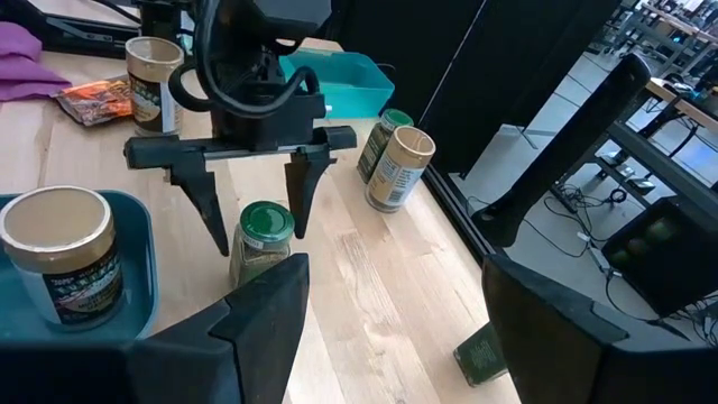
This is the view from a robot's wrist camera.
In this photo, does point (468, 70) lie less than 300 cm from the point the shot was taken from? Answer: yes
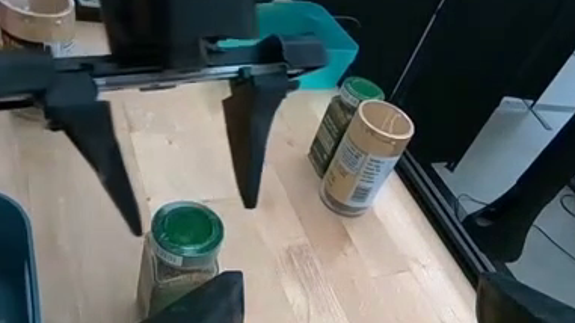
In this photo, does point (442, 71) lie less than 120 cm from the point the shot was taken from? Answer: no
